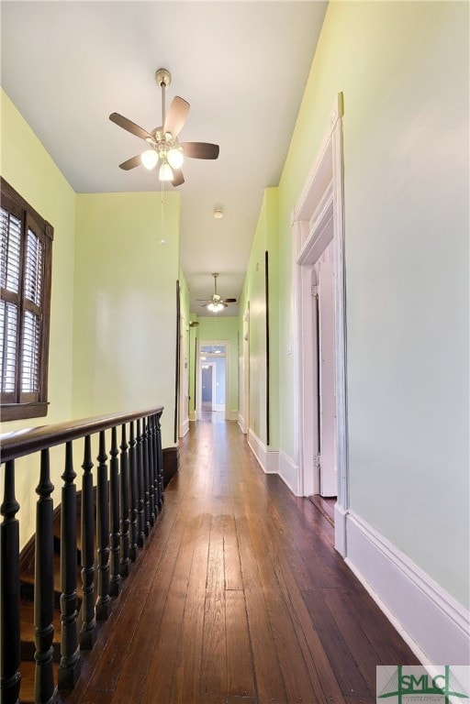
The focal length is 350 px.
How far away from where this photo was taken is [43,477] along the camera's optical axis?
1069 mm

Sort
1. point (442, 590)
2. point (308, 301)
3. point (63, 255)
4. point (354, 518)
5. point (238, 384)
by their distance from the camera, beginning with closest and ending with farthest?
point (442, 590), point (354, 518), point (308, 301), point (63, 255), point (238, 384)

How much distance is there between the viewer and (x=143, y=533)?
7.22 feet

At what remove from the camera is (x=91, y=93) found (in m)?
2.86

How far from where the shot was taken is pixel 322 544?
2.13 m

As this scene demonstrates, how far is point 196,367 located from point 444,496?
388 inches

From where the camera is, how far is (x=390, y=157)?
1.48 metres

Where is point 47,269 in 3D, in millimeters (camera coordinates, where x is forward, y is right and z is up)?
(3705, -1960, 858)

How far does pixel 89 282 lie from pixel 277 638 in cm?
403

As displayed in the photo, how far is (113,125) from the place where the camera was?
3217 millimetres

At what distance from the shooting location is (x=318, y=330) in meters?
3.23

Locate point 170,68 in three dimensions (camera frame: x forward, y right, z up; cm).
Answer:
(261, -48, 209)

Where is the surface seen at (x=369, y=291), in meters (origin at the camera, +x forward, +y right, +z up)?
(1.67, 0.63, 0.28)

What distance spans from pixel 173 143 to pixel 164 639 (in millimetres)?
3127

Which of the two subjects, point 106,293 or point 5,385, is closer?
point 5,385

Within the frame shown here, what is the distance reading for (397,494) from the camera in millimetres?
1396

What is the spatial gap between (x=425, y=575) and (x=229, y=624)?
778 mm

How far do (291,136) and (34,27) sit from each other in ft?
6.96

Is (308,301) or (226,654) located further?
(308,301)

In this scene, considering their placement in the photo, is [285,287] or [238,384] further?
[238,384]

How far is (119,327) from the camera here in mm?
4262

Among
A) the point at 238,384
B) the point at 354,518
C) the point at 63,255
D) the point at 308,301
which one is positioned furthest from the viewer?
the point at 238,384

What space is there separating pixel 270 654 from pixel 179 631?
0.37m
